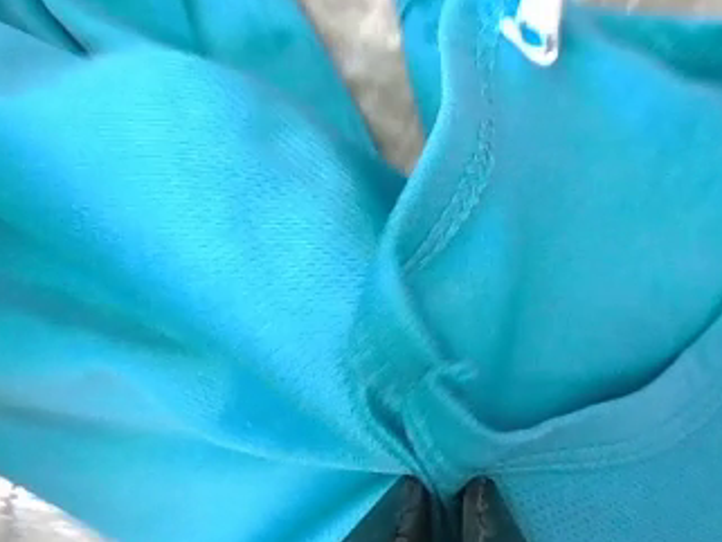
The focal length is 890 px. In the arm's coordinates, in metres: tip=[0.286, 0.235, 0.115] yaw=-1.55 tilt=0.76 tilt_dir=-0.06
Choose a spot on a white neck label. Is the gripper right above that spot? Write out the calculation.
White neck label: at (531, 12)
Going straight down, the gripper lands at: (439, 466)
Offset right in the picture ~ 0.020 m
Offset up in the picture ~ 0.093 m
Picture right, in the arm's axes = (cos(yaw), sin(yaw)) = (cos(-1.55), sin(-1.55)) = (0.021, -1.000)
Picture up, in the arm's axes = (-sin(yaw), cos(yaw)) = (1.000, 0.021)
Move = offset right * picture right + offset up * picture up = 0.020 * (0.021, -1.000) + 0.093 * (1.000, 0.021) = (0.093, -0.018) m
Goal = tip + move = (0.286, 0.235) + (0.093, -0.018) = (0.379, 0.217) m
Distance to move = sqrt(0.093**2 + (-0.018)**2) = 0.095 m
Lined up (within 0.02 m)? 0.095 >= 0.02, so no
